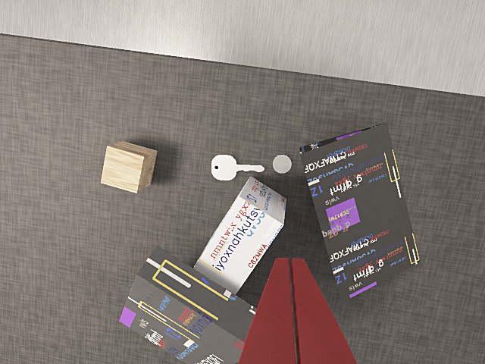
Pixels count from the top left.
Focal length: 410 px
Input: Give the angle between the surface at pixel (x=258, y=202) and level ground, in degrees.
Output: 90°.
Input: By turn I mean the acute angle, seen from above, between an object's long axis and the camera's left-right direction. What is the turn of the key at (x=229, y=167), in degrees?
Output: 1°.
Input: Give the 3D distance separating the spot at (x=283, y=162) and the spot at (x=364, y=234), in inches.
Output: 4.1 in.
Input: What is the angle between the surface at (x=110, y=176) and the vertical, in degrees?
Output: 90°.
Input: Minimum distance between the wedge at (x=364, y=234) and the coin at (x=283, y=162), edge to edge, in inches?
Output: 0.5 in.
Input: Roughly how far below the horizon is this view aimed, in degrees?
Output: 75°.
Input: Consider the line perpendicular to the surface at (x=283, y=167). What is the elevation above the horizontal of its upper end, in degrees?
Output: 90°.
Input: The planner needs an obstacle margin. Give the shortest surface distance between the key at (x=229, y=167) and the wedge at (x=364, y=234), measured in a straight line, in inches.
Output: 1.5 in.
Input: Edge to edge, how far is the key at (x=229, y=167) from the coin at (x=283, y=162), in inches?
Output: 0.3 in.
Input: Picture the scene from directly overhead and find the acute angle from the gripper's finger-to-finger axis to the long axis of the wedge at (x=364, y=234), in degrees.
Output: 72°.
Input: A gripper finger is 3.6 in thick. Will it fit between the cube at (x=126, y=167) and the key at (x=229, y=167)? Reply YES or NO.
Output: NO.
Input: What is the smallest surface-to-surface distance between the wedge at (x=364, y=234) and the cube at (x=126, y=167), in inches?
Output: 5.8 in.
